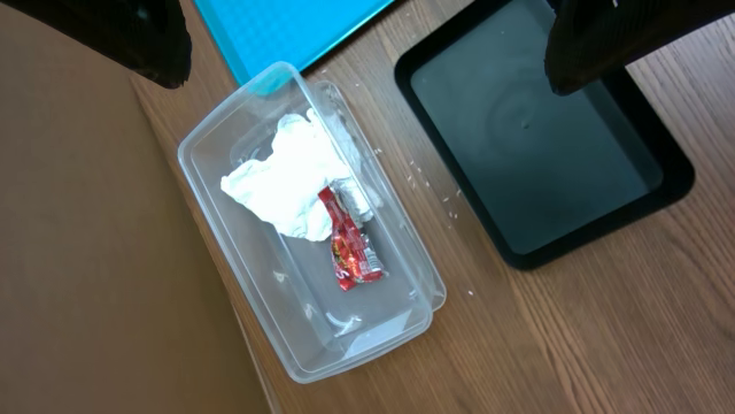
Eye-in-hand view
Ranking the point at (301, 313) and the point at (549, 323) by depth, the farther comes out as the point at (301, 313).
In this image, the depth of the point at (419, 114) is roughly 45 cm.
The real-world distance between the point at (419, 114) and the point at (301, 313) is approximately 30 cm.
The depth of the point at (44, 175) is 42 cm.
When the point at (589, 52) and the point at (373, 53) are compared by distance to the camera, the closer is the point at (589, 52).
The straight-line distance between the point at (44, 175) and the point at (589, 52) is 53 cm.
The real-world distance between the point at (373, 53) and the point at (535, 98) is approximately 20 cm.
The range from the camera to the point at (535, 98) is 40 cm.
